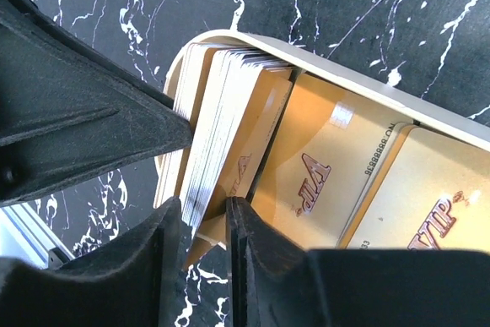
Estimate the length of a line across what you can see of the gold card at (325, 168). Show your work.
Actual size ≈ 4.8 cm
Edge pixels: (273, 145), (363, 186)
Apparent size = √((363 - 273)² + (186 - 145)²) = 99 px
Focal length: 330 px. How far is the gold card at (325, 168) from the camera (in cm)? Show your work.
Distance from the camera = focal length · actual size / apparent size = 330 · 4.8 / 99 = 16.0 cm
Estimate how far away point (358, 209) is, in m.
0.156
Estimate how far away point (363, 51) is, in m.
0.152
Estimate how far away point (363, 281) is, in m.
0.032
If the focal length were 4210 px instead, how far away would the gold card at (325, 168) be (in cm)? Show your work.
Distance from the camera = focal length · actual size / apparent size = 4210 · 4.8 / 99 = 204.1 cm
